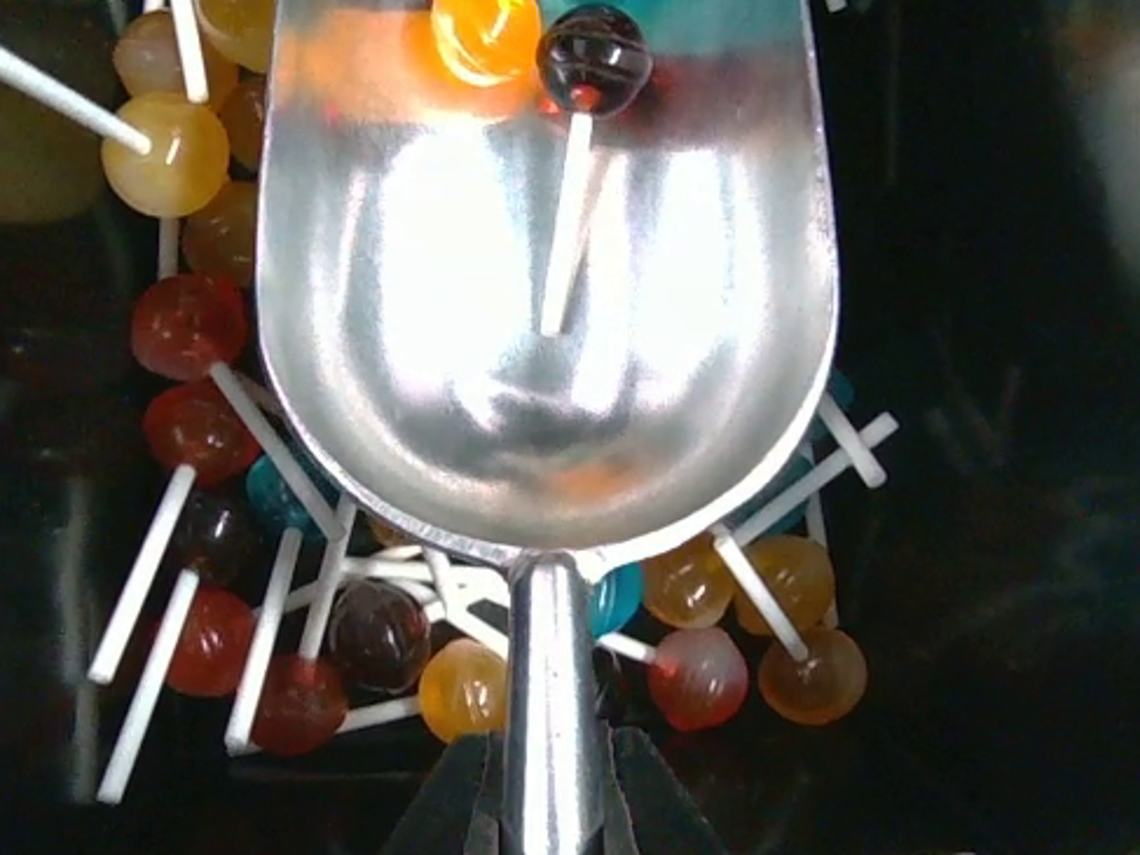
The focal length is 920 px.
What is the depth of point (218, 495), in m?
0.135
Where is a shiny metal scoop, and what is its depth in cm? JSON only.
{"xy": [565, 457], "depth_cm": 9.3}
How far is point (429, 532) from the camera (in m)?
0.083
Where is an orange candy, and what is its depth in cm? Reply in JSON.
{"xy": [485, 22], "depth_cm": 10.2}
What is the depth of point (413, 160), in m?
0.102
